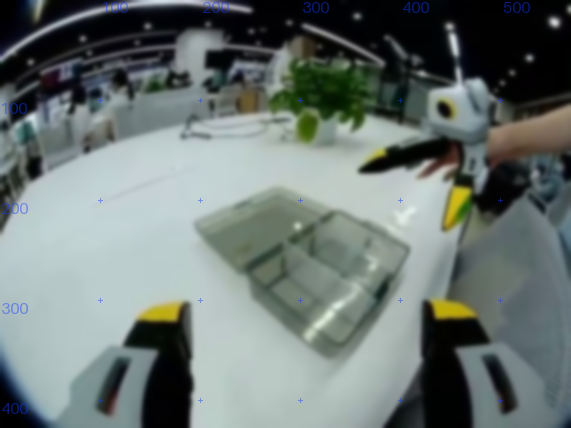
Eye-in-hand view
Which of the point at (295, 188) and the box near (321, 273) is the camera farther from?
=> point at (295, 188)
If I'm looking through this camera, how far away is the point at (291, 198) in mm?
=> 346
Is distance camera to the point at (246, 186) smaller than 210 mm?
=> Nope
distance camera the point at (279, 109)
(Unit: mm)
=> 634
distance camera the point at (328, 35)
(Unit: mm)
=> 3713
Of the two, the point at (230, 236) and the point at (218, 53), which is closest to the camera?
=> point at (230, 236)
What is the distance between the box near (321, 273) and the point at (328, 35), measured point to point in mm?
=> 5550
